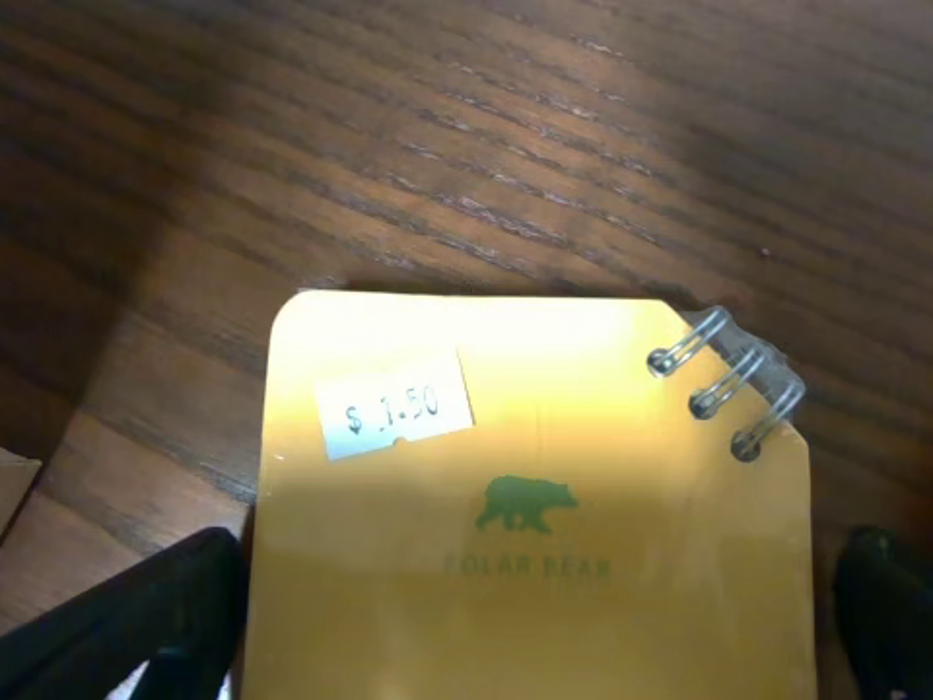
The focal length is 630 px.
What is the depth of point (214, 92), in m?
0.12
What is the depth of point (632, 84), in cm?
11.7
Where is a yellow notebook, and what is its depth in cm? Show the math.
Position in the image: (533, 504)
Edges: (259, 495), (809, 495)
Size in the image = 809 − 259 = 550 px
Physical size ≈ 8.0 cm
Distance from the camera = focal length × physical size ÷ size in the image = 630 × 8.0 ÷ 550 = 9.2 cm
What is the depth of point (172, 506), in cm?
10.2
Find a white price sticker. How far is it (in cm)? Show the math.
Position in the image: (409, 405)
Edges: (322, 423), (465, 387)
Size in the image = √((465 − 322)² + (423 − 387)²) = 147 px
Physical size ≈ 2.2 cm
Distance from the camera = focal length × physical size ÷ size in the image = 630 × 2.2 ÷ 147 = 9.4 cm
